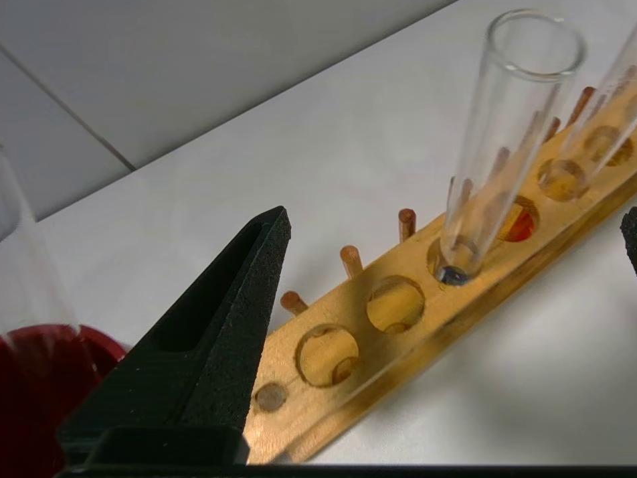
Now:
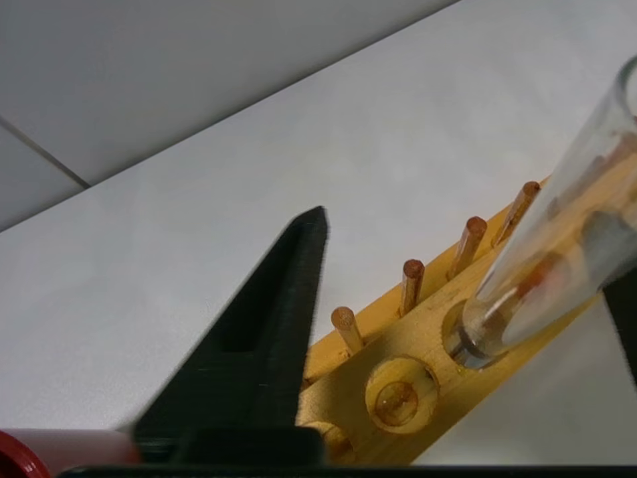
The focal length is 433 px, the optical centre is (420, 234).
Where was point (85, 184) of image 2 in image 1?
[132, 167]
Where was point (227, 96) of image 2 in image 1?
[250, 89]
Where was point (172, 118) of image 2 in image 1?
[204, 109]
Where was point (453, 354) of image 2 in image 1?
[435, 274]
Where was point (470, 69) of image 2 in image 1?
[464, 61]
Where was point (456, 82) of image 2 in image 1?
[451, 73]
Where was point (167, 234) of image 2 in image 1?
[202, 208]
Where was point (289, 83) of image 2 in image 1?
[303, 78]
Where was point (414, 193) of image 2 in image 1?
[414, 169]
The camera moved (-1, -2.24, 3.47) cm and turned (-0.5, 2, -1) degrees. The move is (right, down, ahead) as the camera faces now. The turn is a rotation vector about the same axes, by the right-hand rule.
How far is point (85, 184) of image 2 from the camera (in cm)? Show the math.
Match in image 1: (132, 167)
Lens distortion: small
With the camera's turn undone = (132, 167) rotated by (0.5, -2, 1) degrees = (111, 156)
Parallax in y = 156 - 184 = -28 px
Pixels from centre = 156 - 234 = -78 px
Depth = (focal length * move down - pixels from centre * move ahead) / parallax = (433 * (-2.24) - (-78) * 3.47) / (-28) = (-969.92 - (-270.66)) / (-28) = -699.26 / (-28) = 25.0 cm
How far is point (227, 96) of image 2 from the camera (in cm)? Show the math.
Match in image 1: (250, 89)
Lens distortion: small
With the camera's turn undone = (250, 89) rotated by (0.5, -2, 1) degrees = (234, 80)
Parallax in y = 80 - 96 = -16 px
Pixels from centre = 80 - 234 = -154 px
Depth = (focal length * move down - pixels from centre * move ahead) / parallax = (433 * (-2.24) - (-154) * 3.47) / (-16) = (-969.92 - (-534.38)) / (-16) = -435.54 / (-16) = 27.2 cm
